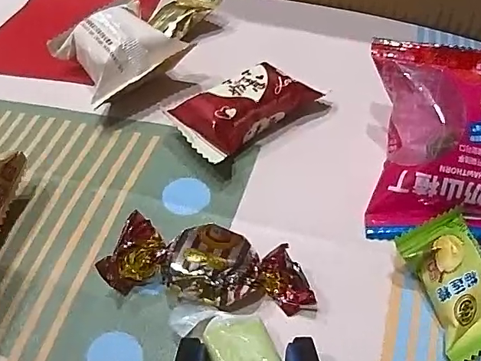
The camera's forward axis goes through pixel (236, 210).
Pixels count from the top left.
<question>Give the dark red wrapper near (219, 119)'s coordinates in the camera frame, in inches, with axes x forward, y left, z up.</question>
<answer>[6.5, 0.4, 1.5]</answer>
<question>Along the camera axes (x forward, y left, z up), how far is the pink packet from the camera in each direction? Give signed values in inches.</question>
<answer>[6.0, -2.8, 1.8]</answer>
